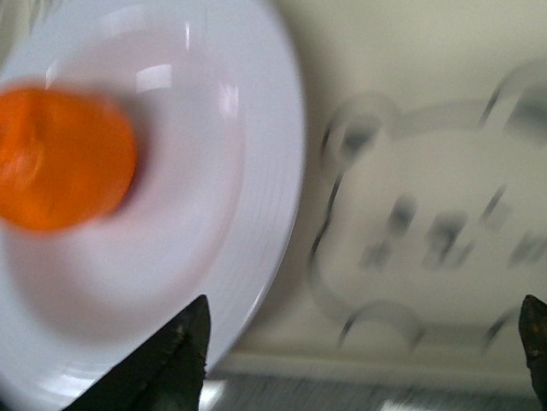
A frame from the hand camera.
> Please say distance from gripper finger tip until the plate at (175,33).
about 19.0 cm
